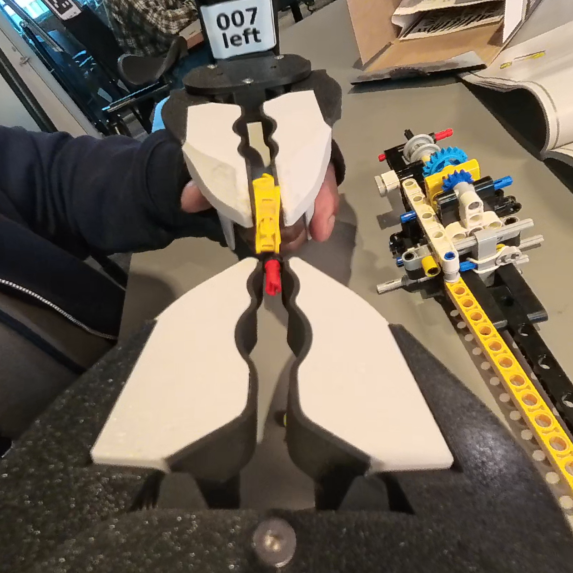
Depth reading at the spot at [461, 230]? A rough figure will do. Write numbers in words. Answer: eighteen centimetres
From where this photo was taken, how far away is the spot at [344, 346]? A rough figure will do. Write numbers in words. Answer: nine centimetres
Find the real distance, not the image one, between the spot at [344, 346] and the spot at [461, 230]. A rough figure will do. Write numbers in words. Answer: twelve centimetres
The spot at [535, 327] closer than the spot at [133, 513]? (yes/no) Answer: no
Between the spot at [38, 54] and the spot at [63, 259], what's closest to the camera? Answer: the spot at [63, 259]
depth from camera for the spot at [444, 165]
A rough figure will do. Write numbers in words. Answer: nineteen centimetres
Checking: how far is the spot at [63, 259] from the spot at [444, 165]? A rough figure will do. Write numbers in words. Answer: thirty-one centimetres
